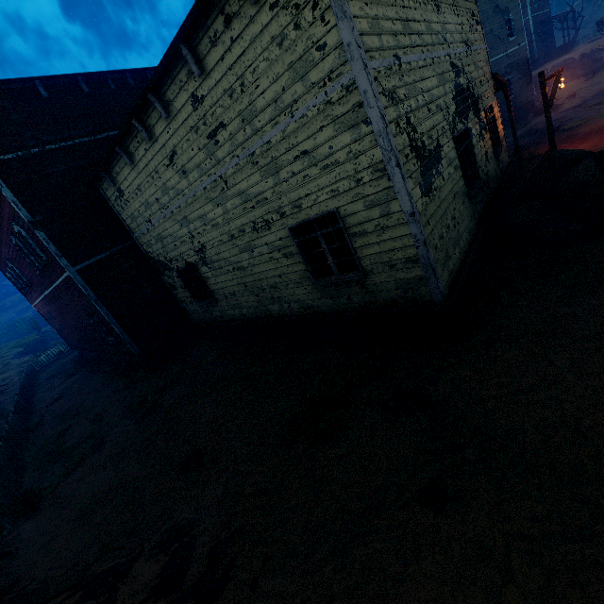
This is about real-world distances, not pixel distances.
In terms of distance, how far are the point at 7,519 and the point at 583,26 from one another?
245 feet

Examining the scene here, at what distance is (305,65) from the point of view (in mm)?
4621

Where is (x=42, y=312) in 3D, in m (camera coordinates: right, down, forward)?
(-18.23, 0.76, 21.25)

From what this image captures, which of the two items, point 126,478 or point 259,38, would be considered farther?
point 126,478

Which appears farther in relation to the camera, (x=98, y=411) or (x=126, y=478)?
(x=98, y=411)

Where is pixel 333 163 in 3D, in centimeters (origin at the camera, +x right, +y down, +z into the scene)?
(55, -242, 528)

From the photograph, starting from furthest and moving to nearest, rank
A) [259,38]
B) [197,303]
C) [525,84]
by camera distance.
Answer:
[525,84]
[197,303]
[259,38]

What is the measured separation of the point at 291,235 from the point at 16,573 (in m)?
8.66

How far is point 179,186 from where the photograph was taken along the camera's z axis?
26.3ft

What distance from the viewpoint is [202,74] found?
571 cm

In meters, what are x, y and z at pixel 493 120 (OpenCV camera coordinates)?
(6.59, -6.26, 10.41)

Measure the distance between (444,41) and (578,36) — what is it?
6033 cm

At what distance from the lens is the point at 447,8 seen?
24.6ft

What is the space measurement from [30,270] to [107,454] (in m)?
11.7

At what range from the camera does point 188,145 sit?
275 inches

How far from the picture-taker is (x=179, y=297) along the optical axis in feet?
39.5

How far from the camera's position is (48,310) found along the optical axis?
19344 millimetres

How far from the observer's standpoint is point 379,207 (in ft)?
17.2

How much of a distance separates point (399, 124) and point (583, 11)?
6900 centimetres

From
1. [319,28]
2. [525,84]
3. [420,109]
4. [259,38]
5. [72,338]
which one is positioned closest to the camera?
[319,28]

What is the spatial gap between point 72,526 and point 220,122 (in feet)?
30.4

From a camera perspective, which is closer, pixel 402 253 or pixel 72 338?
pixel 402 253

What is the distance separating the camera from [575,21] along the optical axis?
1416 inches
